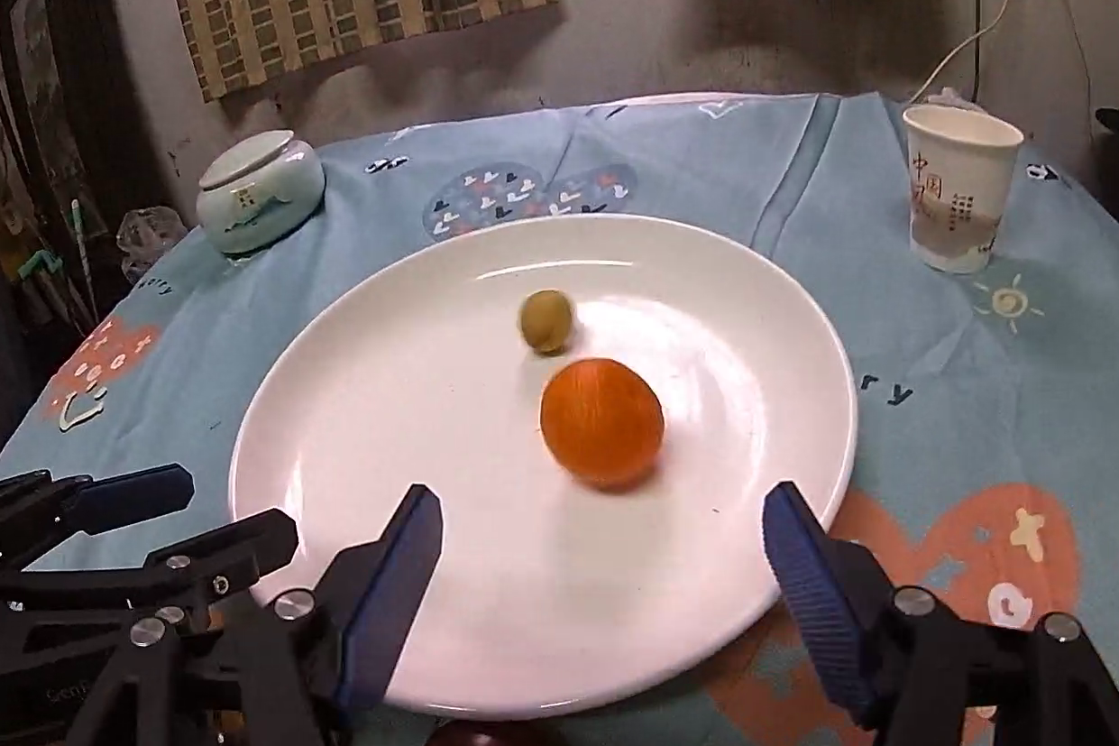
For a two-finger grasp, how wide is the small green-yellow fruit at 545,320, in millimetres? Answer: 25
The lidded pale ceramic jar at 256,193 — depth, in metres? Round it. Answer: 0.41
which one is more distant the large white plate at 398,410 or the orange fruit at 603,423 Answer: large white plate
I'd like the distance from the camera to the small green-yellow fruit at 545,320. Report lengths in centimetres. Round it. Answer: 25
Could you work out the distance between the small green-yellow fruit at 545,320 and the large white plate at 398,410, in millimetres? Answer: 82
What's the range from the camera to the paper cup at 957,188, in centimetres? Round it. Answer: 24
